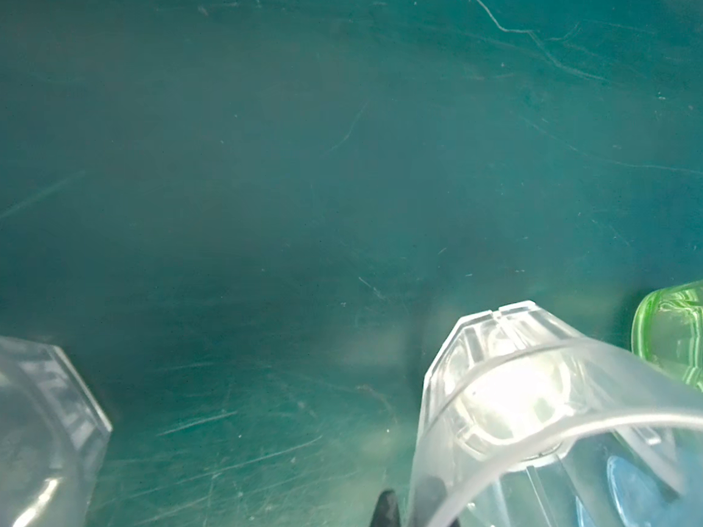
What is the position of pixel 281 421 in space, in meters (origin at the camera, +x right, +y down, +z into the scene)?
(-0.022, 0.049, 0.142)

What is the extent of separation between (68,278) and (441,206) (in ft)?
0.41

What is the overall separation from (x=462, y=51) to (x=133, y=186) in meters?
0.14

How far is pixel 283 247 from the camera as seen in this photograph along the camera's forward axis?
148 mm

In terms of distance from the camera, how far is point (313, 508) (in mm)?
142

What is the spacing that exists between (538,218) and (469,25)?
8.8cm

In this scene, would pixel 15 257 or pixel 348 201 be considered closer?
pixel 15 257

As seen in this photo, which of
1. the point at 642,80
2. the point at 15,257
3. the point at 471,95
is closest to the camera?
the point at 15,257

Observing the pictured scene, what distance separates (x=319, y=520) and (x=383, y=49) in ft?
0.55

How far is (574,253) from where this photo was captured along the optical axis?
18.6 centimetres

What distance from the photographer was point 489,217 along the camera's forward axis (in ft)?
0.57

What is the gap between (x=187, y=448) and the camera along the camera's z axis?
0.438 feet

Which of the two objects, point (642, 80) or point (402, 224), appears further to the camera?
point (642, 80)

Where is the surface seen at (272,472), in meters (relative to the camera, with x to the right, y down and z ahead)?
(-0.025, 0.064, 0.139)

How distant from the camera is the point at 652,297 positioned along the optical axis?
0.20 m

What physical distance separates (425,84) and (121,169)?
115 millimetres

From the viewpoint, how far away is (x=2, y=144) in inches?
5.10

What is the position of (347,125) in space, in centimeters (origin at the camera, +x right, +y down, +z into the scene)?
(-0.1, -4.9, 15.9)

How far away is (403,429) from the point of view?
153 millimetres

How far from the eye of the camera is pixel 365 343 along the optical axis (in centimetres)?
15.2

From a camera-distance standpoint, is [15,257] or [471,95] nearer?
[15,257]

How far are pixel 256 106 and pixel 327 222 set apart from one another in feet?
0.15

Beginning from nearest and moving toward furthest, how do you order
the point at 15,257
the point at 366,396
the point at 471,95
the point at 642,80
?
the point at 15,257 < the point at 366,396 < the point at 471,95 < the point at 642,80
